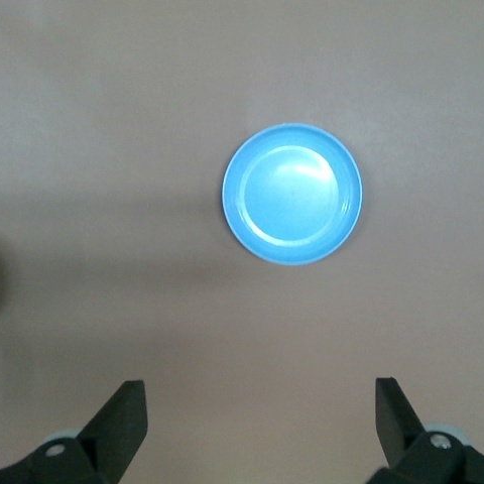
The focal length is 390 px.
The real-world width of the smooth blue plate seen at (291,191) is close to 7.8 inches.
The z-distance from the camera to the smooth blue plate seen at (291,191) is 22.2 inches.
